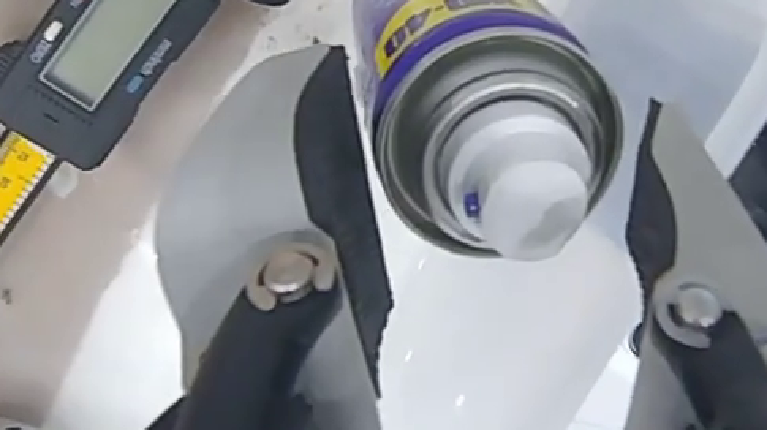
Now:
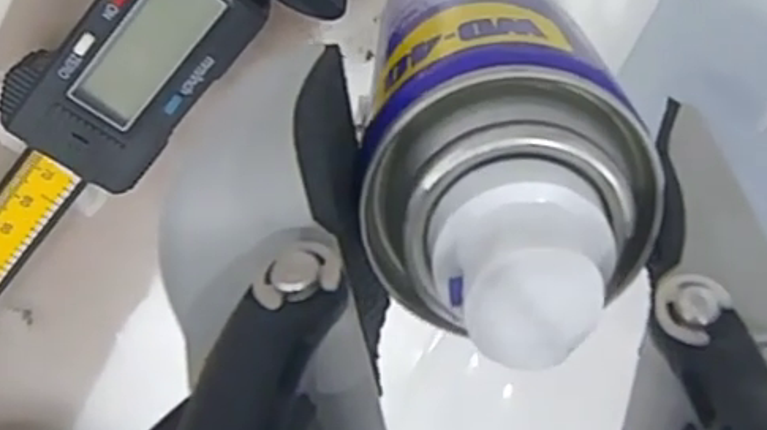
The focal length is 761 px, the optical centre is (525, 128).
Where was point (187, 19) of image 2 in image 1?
[146, 6]
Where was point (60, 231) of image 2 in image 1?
[36, 210]
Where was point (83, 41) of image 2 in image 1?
[51, 28]
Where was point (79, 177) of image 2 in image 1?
[53, 157]
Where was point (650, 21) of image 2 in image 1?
out of view
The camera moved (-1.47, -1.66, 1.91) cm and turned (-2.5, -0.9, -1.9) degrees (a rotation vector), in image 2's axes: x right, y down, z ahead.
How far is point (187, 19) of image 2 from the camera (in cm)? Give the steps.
Match in image 1: (146, 6)
Lens distortion: small
With the camera's turn undone = (146, 6) rotated by (2.5, 0.9, 1.9) degrees = (163, -40)
Disparity in y = -40 - 19 = -59 px
Pixels from centre = -40 - 128 = -168 px
Depth = (focal length × move down - pixels from centre × move ahead) / disparity = (761 × (-1.66) - (-168) × 1.91) / (-59) = (-1263.26 - (-320.88)) / (-59) = -942.38 / (-59) = 16.0 cm
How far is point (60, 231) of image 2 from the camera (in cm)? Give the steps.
Match in image 1: (36, 210)
Lens distortion: too large to triangulate
Estimated depth ≈ 19.6 cm
